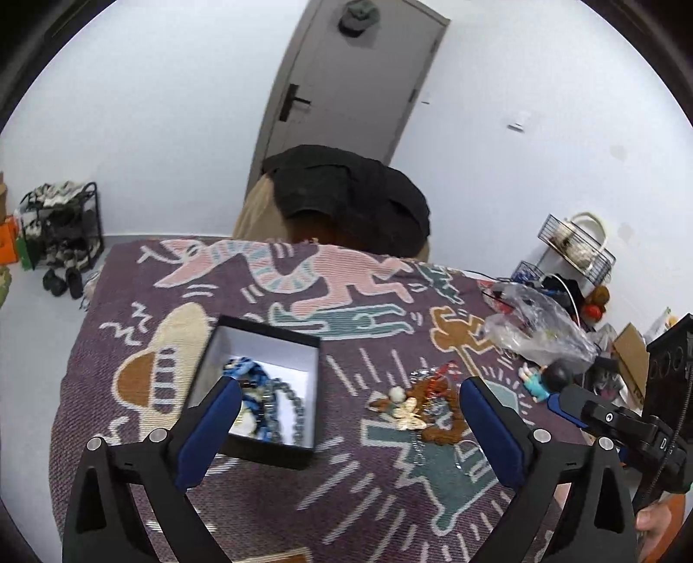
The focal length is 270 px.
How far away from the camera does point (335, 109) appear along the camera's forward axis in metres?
1.272

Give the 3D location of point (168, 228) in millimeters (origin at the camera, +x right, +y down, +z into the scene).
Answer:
(-1149, -461, 1375)

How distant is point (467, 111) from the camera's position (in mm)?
1018

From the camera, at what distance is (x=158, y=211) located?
1265 millimetres

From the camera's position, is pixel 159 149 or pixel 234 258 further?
pixel 159 149

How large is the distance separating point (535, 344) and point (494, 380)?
116 mm

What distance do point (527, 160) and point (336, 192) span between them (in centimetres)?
84.8

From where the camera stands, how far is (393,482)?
0.213 m

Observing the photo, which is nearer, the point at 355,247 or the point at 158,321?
the point at 158,321

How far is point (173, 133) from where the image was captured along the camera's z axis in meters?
1.008

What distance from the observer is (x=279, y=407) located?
0.239m

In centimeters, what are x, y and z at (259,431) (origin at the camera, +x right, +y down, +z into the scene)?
(-7.9, 11.6, 20.7)

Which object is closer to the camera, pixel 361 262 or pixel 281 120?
pixel 361 262

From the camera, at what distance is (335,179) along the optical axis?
58.7 cm

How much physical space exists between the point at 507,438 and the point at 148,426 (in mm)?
262

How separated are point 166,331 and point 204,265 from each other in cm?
13.3

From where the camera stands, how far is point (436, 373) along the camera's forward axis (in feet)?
1.146

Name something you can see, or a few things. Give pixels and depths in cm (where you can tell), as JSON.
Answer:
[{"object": "clear plastic bag", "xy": [532, 320]}, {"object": "black garment", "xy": [346, 195], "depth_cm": 61.6}, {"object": "shoe rack", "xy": [60, 225]}, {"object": "small doll", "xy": [545, 379], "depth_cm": 35.0}, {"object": "patterned purple cloth", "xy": [302, 497], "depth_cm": 17.9}]
